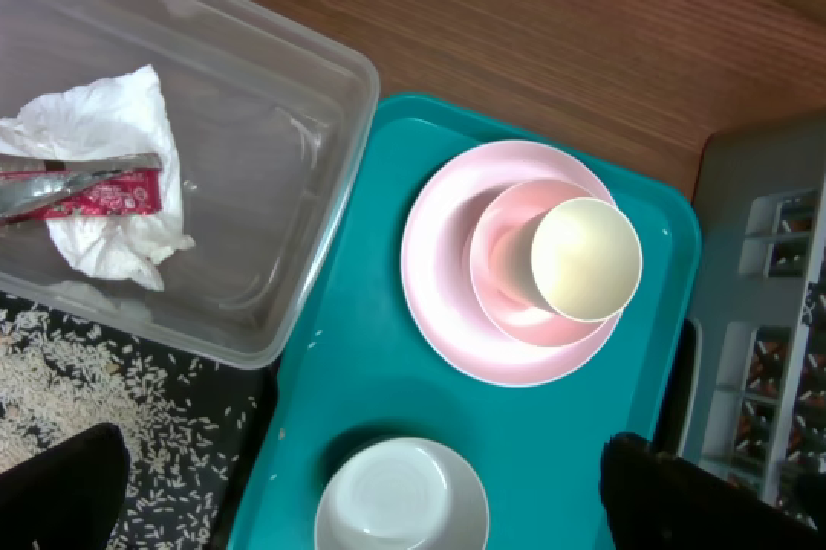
### If the gripper moves 16 centimeters in the direction it points, is it still short of the white napkin at pixel (101, 121), or not? (yes/no)
yes

### Distance from the end of the fingers to the teal tray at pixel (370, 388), please. Give it in centimetres. Leave out the unit.
28.5

### The white bowl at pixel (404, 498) closer than 47 centimeters to the fingertips? (yes/no)
yes

### Tell me the up/down offset of the white napkin at pixel (101, 121) relative to the end effector's line of sight in the wrist image. Give it in centimetres. Leave out the unit. Positive means down.
-2.2

### Left of the end effector or right of it, where's the white napkin at pixel (101, 121)?
left

